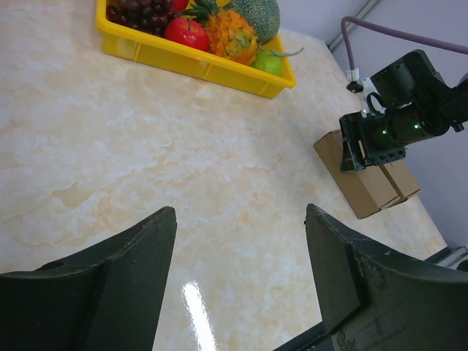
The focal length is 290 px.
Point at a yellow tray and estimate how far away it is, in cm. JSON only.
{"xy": [122, 42], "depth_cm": 43.2}
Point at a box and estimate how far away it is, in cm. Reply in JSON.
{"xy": [374, 189], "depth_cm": 55.6}
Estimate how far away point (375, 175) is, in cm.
58.5
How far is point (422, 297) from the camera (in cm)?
5.2
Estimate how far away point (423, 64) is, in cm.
37.0
